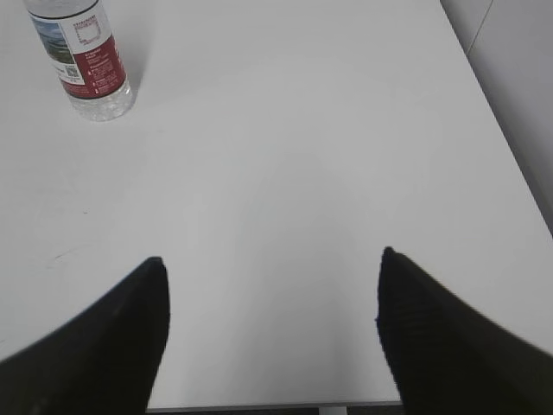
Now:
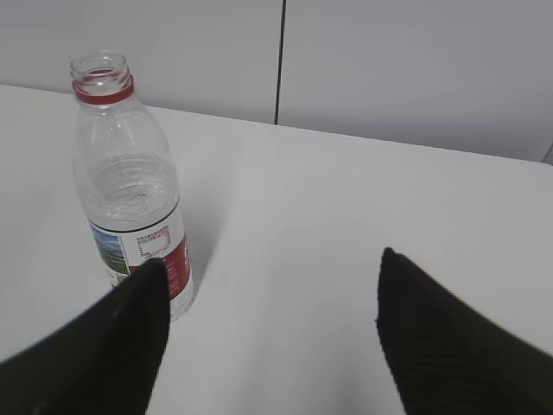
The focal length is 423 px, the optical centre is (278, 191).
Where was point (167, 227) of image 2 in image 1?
[95, 17]
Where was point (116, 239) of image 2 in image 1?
[57, 26]
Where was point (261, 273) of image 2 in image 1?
[186, 79]
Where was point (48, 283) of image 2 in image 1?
[10, 105]
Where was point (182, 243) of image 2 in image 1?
[111, 39]
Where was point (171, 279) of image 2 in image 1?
[110, 71]
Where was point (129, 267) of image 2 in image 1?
[73, 56]
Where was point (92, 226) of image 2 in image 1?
[34, 18]
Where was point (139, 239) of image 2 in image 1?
[75, 26]
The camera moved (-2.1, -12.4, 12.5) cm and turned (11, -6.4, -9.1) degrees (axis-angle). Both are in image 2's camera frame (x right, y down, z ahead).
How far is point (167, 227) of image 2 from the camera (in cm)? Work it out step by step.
Match in image 1: (95, 17)
Lens distortion: small
Corrected for the turn = (95, 17) rotated by (-11, 6.4, 9.1) degrees = (178, 90)
Disparity in y = 90 - 227 = -137 px
Pixels from centre = 90 - 191 = -101 px
Depth = (focal length * move down - pixels from centre * move ahead) / disparity = (423 * (-12.4) - (-101) * 12.5) / (-137) = (-5245.2 - (-1262.5)) / (-137) = -3982.7 / (-137) = 29.1 cm
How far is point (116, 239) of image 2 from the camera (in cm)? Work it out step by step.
Match in image 1: (57, 26)
Lens distortion: small
Corrected for the turn = (57, 26) rotated by (-11, 6.4, 9.1) degrees = (144, 94)
Disparity in y = 94 - 239 = -145 px
Pixels from centre = 94 - 191 = -97 px
Depth = (focal length * move down - pixels from centre * move ahead) / disparity = (423 * (-12.4) - (-97) * 12.5) / (-145) = (-5245.2 - (-1212.5)) / (-145) = -4032.7 / (-145) = 27.8 cm
